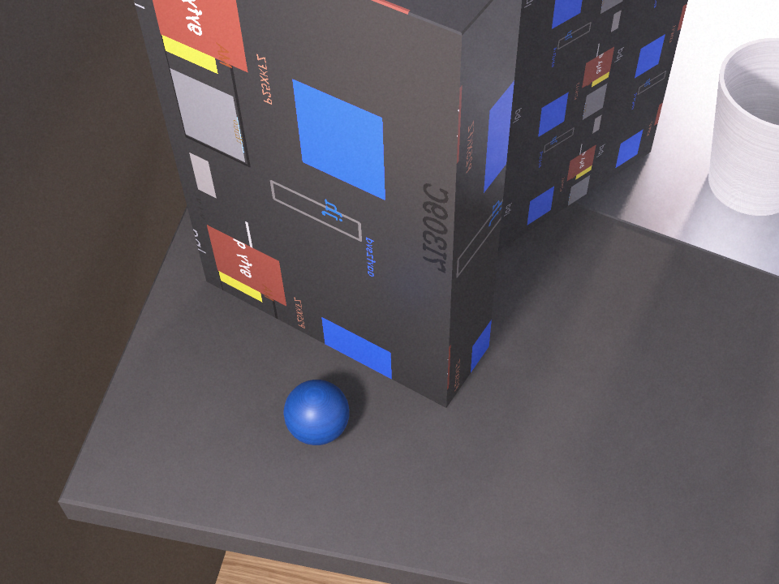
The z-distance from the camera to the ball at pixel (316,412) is 0.64m.
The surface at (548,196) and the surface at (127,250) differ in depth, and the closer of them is the surface at (548,196).
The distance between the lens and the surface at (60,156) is 0.82m.
